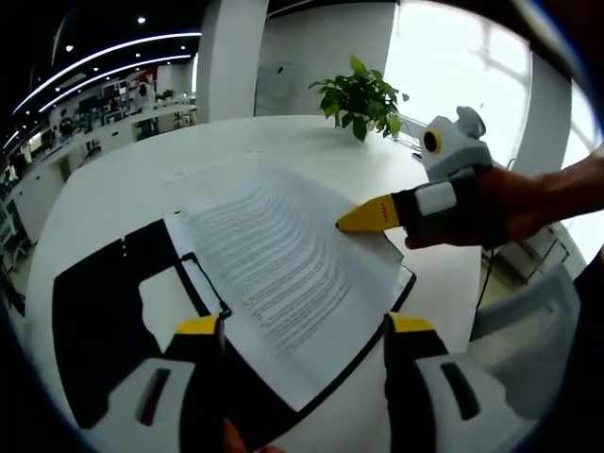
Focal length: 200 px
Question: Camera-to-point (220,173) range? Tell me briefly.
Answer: The z-distance from the camera to point (220,173) is 39.6 centimeters.

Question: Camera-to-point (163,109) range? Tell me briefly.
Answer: The z-distance from the camera to point (163,109) is 182.9 centimeters.

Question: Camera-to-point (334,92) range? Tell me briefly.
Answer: The z-distance from the camera to point (334,92) is 66.9 centimeters.

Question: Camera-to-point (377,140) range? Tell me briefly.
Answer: The z-distance from the camera to point (377,140) is 92.1 centimeters.

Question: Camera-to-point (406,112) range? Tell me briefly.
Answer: The z-distance from the camera to point (406,112) is 185.4 centimeters.

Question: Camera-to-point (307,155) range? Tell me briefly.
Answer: The z-distance from the camera to point (307,155) is 54.2 centimeters.

